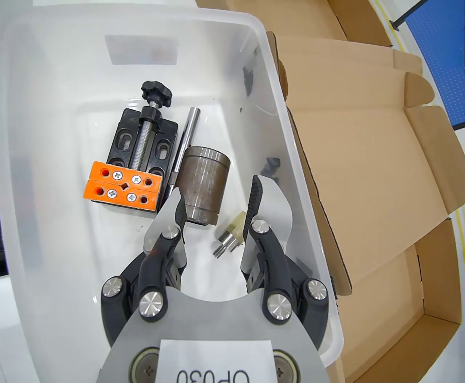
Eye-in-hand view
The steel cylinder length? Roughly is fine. 71 mm
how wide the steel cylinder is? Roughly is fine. 48 mm
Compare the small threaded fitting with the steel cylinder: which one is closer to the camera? the steel cylinder
